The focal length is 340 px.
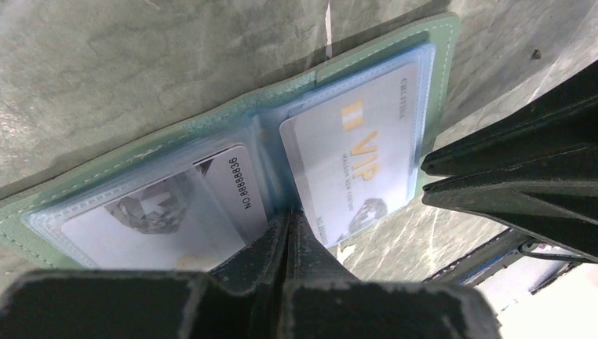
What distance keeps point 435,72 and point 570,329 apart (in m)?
1.10

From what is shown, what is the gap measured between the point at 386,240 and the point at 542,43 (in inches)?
5.48

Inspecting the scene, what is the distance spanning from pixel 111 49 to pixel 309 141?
64mm

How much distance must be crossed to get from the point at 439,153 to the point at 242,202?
9.2 cm

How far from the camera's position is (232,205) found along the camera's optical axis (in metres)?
0.12

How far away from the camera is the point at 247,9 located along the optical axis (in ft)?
0.30

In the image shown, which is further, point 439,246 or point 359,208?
point 439,246

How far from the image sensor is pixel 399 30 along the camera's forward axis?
117 mm

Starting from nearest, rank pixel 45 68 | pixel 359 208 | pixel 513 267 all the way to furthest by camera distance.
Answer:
pixel 45 68, pixel 359 208, pixel 513 267

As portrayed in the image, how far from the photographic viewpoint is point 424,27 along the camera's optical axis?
11.9 cm

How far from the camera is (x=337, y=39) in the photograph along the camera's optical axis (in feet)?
0.36

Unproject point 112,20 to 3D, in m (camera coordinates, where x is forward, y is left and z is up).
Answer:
(0.079, 0.043, 0.034)

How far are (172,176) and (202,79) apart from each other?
0.03m

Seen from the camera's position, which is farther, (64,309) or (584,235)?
(584,235)

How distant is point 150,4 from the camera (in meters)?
0.08

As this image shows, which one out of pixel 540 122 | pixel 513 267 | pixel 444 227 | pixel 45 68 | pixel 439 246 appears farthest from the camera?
pixel 513 267

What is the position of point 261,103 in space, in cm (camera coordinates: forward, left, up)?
(10.7, 1.2, 2.1)

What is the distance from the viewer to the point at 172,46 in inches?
3.47

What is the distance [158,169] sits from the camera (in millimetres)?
100

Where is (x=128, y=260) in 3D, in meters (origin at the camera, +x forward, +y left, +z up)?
(0.109, 0.055, -0.029)

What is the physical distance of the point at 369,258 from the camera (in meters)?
0.23

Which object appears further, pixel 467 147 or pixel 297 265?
pixel 467 147

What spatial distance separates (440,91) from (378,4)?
53 mm
